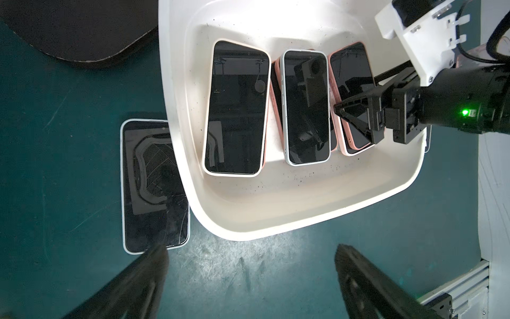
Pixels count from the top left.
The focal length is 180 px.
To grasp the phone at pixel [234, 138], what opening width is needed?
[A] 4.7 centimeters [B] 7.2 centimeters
[B] 7.2 centimeters
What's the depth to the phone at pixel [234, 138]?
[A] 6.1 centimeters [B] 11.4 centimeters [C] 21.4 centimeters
[C] 21.4 centimeters
